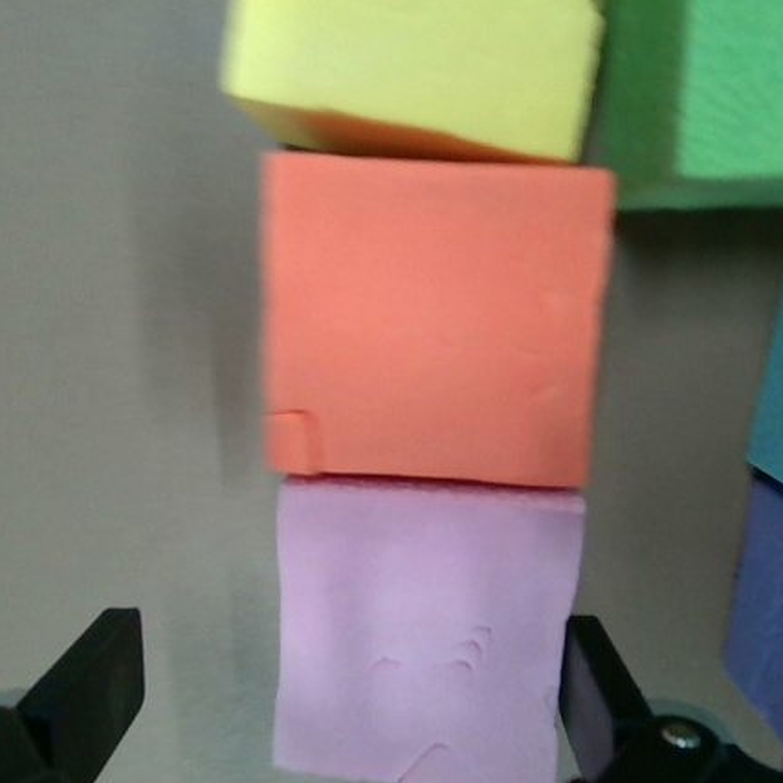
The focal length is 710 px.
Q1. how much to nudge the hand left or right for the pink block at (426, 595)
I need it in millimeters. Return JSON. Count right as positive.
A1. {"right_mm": 16}

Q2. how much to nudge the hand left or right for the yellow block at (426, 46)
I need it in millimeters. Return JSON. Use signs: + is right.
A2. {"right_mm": 15}

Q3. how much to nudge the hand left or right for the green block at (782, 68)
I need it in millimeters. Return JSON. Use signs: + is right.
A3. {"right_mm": 78}

